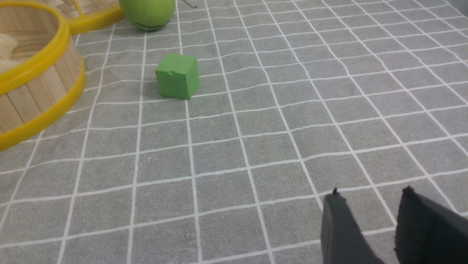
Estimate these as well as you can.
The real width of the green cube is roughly 48 mm.
